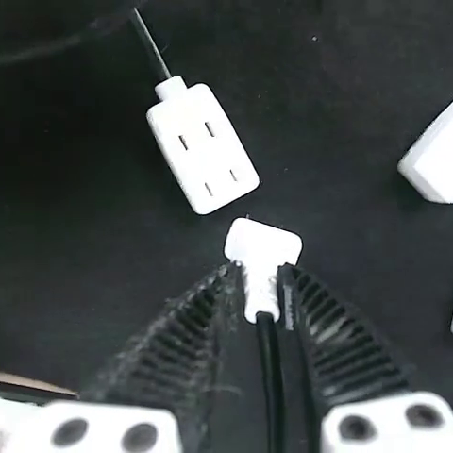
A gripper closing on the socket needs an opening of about 3.0 cm.
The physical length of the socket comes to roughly 5.4 cm.
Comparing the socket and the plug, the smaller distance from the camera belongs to the plug.
